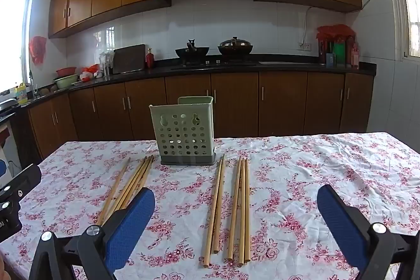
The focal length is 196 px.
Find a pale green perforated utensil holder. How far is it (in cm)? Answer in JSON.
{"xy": [183, 132], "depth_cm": 40.1}
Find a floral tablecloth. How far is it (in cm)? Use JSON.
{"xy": [316, 179], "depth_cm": 37.1}
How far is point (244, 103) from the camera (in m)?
1.573
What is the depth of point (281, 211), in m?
0.292
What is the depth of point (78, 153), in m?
0.466
